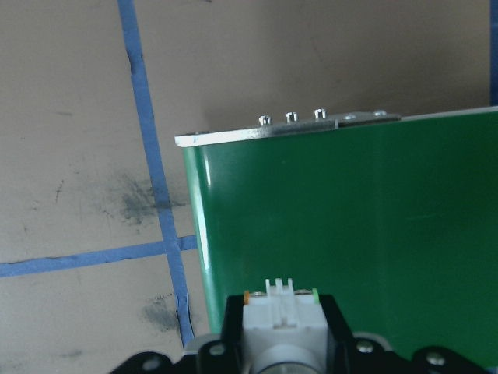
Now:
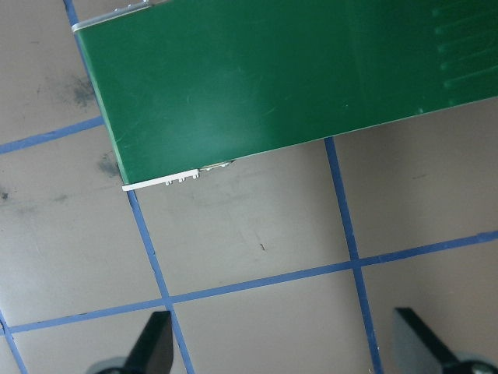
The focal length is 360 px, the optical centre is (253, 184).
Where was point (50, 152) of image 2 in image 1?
[64, 286]
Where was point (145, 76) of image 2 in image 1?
[300, 239]
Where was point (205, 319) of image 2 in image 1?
out of view
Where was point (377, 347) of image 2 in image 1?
out of view
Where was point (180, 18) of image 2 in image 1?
[383, 154]
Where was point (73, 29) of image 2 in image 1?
[183, 144]
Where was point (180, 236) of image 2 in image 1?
out of view
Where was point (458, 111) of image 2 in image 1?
out of view
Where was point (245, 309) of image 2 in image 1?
out of view
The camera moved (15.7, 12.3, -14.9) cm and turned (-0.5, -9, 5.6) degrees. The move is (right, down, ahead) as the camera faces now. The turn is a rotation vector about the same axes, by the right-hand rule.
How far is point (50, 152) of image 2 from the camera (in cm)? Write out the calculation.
Match in image 1: (64, 286)
Lens distortion: small
Without the rotation = (64, 286) rotated by (0.5, 9, -5.6) degrees = (141, 290)
Parallax in y = 290 - 152 = 138 px
Pixels from centre = 290 - 184 = 106 px
Depth = (focal length · move down - pixels from centre · move ahead) / parallax = (360 · 12.3 - 106 · (-14.9)) / 138 = (4428 - (-1579.4)) / 138 = 6007.4 / 138 = 43.5 cm
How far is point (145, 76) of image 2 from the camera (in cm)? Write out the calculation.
Match in image 1: (300, 239)
Lens distortion: small
Without the rotation = (300, 239) rotated by (0.5, 9, -5.6) degrees = (364, 230)
Parallax in x = 364 - 145 = 219 px
Pixels from centre = 364 - 253 = 111 px
Depth = (focal length · move right - pixels from centre · move ahead) / parallax = (360 · 15.7 - 111 · (-14.9)) / 219 = (5652 - (-1653.9)) / 219 = 7305.9 / 219 = 33.4 cm
